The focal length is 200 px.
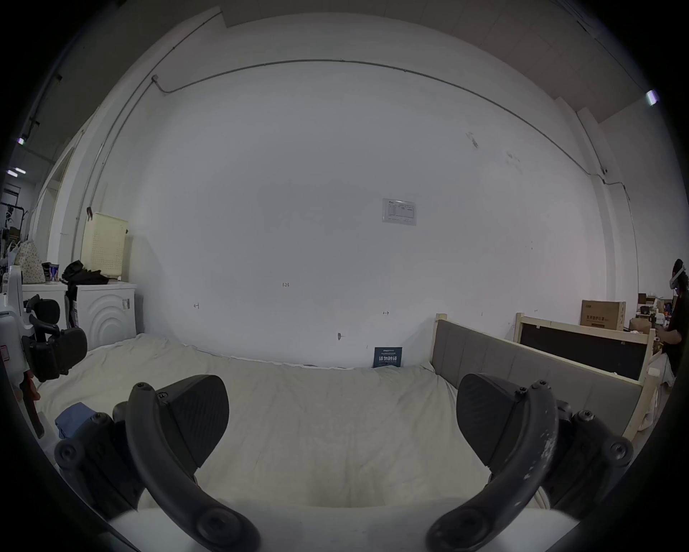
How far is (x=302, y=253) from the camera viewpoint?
1.183 metres

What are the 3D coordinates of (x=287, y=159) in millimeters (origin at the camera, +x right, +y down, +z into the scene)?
(-386, -783, 1190)

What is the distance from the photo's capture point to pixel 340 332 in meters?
1.182

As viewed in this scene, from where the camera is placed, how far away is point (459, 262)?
1246 millimetres

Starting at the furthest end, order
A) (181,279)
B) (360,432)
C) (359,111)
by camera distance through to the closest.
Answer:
1. (359,111)
2. (181,279)
3. (360,432)

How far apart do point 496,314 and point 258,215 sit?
5.966 feet

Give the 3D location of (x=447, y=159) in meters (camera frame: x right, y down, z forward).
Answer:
(0.791, -0.905, 1.273)

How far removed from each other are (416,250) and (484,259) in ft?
1.864

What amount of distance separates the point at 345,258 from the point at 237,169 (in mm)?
984

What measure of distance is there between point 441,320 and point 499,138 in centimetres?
191.5

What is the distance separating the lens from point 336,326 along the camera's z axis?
1.182 meters

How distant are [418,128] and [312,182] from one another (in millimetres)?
979

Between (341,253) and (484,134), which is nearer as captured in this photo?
(341,253)

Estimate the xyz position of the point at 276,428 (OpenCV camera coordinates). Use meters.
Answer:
(-0.216, 0.483, 0.507)

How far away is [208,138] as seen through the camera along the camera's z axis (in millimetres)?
1149

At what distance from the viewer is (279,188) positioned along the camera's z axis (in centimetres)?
118.2

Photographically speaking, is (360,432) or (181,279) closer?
(360,432)

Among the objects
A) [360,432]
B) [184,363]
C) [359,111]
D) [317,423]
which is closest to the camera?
[360,432]

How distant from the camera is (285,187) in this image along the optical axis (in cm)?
118.5

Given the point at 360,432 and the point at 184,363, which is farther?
the point at 184,363

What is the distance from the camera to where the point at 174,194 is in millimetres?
1124

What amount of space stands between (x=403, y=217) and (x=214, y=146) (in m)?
1.524

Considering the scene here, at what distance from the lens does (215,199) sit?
1.150 meters
